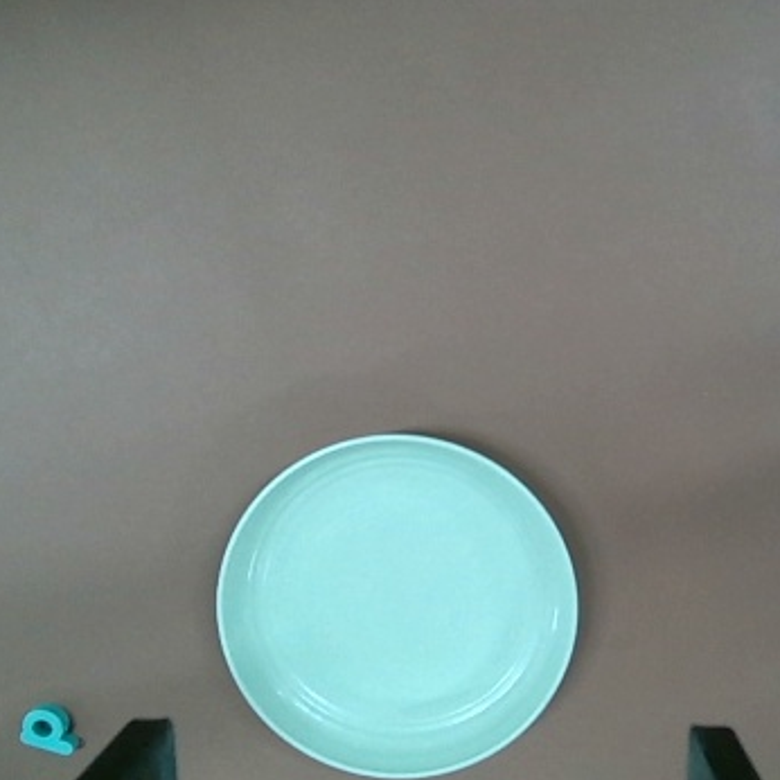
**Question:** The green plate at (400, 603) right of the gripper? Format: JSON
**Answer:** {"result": false}

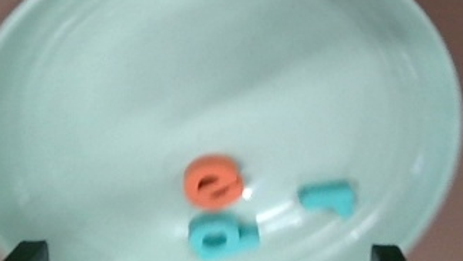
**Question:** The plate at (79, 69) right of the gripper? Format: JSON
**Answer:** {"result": false}

